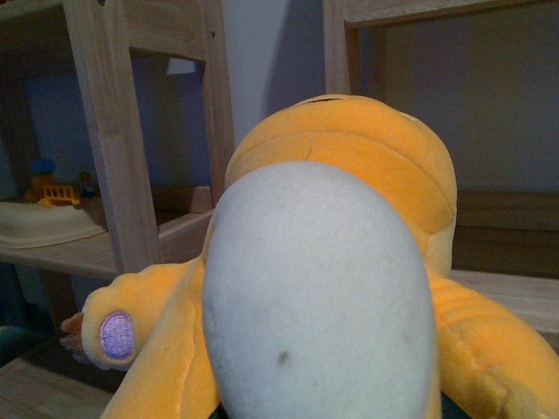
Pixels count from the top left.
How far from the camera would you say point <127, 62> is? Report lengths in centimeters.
44.2 centimeters
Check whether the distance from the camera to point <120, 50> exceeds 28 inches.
nope
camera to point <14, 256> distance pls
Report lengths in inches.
23.2 inches
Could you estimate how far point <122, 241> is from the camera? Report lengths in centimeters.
45.2 centimeters
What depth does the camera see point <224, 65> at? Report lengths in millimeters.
652 millimeters
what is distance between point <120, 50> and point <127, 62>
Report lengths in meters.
0.016 meters
